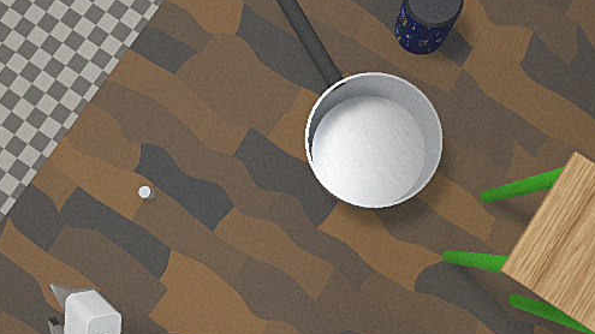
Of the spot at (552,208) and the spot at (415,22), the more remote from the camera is the spot at (415,22).
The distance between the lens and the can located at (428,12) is 27 inches.
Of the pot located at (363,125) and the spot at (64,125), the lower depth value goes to the pot located at (363,125).
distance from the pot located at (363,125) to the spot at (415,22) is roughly 6 inches
